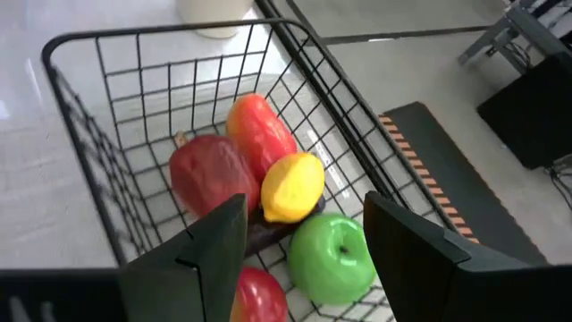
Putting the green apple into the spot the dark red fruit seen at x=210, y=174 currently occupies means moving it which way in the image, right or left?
Left.
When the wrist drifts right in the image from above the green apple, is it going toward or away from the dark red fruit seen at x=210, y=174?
Away from.
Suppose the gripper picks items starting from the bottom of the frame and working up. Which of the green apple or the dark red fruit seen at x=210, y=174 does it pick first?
The green apple.
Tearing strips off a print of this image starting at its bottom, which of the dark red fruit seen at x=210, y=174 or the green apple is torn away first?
The green apple.
